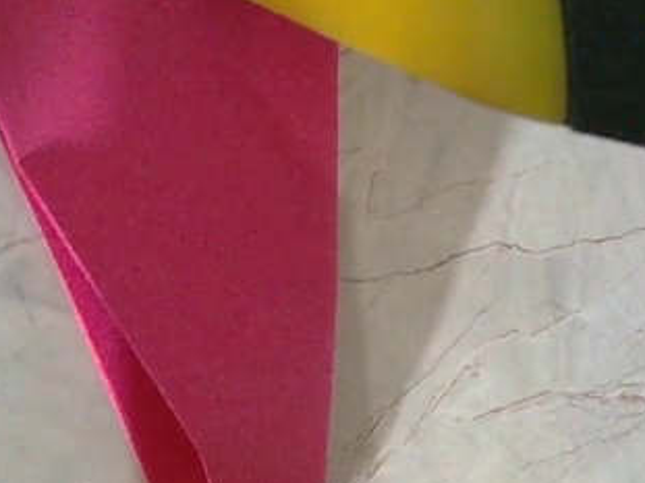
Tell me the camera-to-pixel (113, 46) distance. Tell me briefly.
The distance from the camera to pixel (113, 46) is 6.8cm.
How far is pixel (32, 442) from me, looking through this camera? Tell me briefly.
Pixel (32, 442) lies at roughly 7.1cm from the camera.
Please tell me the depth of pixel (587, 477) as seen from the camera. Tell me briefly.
The distance between the lens and pixel (587, 477) is 13.4cm.
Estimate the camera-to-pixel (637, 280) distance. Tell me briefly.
Pixel (637, 280) sits 13.3cm from the camera.
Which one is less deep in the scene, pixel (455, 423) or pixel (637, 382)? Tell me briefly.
The nearer to the camera, of pixel (455, 423) and pixel (637, 382), is pixel (455, 423).
